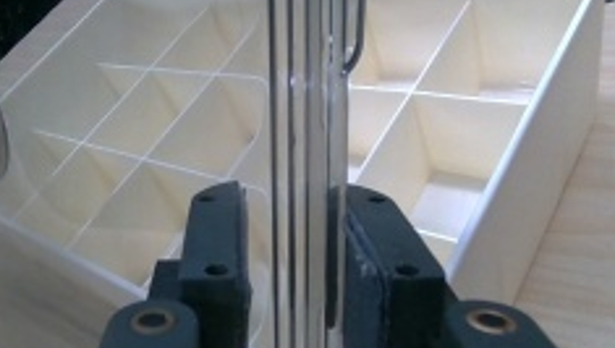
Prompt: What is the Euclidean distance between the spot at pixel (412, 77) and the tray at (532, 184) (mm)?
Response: 134 millimeters

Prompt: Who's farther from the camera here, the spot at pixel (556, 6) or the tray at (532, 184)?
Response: The spot at pixel (556, 6)

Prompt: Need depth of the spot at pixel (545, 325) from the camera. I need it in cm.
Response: 20.7 centimeters

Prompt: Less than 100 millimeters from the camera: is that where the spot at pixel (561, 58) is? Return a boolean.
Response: False

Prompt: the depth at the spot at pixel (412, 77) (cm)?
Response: 31.4 centimeters

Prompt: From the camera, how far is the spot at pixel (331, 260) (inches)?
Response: 3.4 inches

